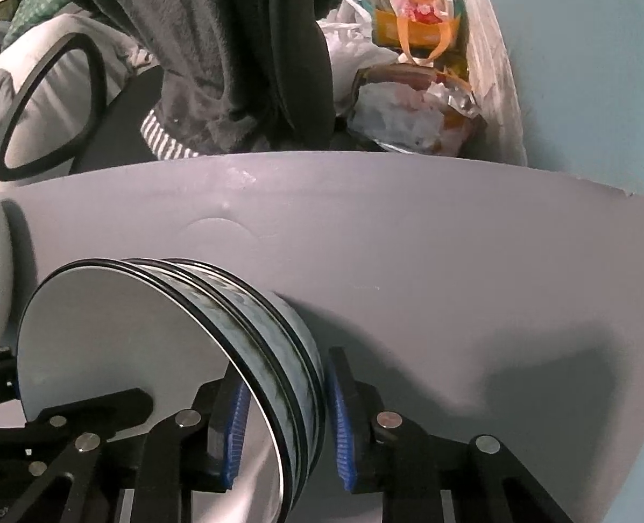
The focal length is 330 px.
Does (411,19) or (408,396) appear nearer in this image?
(408,396)

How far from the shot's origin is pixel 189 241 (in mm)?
174

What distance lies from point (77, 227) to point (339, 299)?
0.632 feet

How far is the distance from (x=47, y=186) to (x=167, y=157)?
0.211 meters

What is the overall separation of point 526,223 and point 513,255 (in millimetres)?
18

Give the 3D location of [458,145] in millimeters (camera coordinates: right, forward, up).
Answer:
(270, 586, 226)

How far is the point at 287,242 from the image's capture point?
16.3 centimetres

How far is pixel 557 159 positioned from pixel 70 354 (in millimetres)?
461

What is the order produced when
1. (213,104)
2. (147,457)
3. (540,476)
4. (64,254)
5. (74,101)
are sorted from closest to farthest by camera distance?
(147,457) → (540,476) → (64,254) → (213,104) → (74,101)

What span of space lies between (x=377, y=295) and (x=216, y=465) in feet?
0.359

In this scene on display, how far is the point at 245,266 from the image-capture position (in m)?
0.167

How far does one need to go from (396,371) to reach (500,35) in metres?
0.571

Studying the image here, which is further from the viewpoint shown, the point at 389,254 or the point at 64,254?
the point at 64,254

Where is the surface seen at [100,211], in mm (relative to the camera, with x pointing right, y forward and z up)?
(-149, 189, 36)

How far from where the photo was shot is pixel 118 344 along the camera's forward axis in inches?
4.99

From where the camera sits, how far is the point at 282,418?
75mm

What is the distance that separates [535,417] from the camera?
0.450 ft

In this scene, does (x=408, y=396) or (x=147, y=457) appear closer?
(x=147, y=457)

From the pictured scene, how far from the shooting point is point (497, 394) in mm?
142

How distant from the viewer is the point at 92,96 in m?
0.427

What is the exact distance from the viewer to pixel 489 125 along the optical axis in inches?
21.52

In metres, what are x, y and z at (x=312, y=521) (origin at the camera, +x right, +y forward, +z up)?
(-0.001, 0.158, -0.157)

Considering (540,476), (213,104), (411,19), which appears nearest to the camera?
(540,476)
